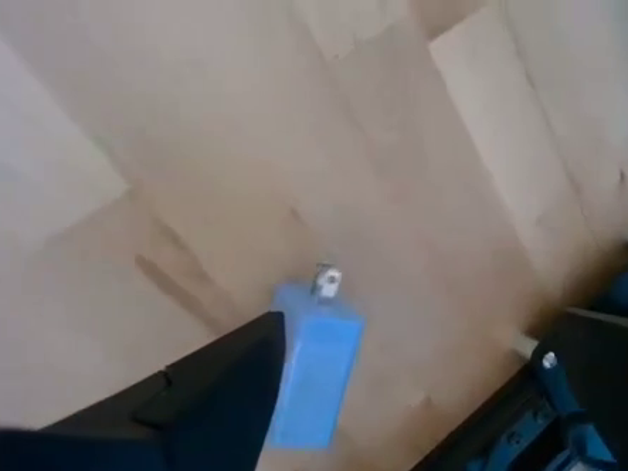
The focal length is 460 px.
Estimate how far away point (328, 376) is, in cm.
17.9
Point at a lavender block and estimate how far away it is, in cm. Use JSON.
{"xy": [314, 353], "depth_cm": 17.4}
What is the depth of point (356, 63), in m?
0.203
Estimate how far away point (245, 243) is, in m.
0.201
